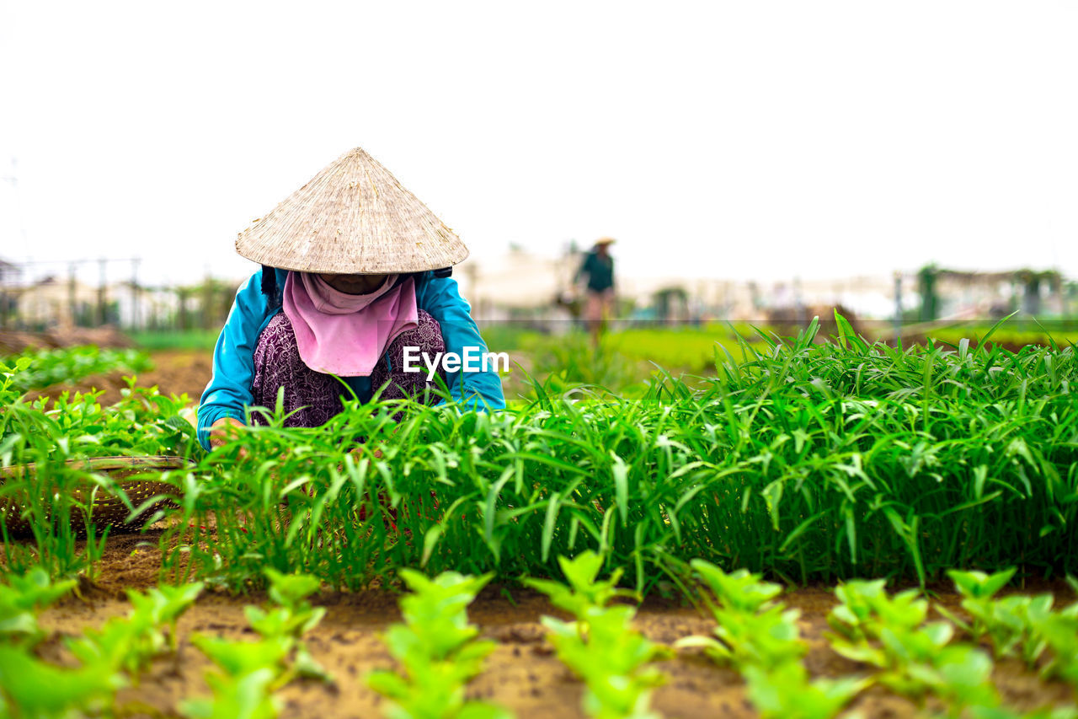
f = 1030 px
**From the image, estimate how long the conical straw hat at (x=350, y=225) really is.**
approximately 0.38 m

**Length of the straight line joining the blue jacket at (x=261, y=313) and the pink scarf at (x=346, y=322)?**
approximately 0.19 m

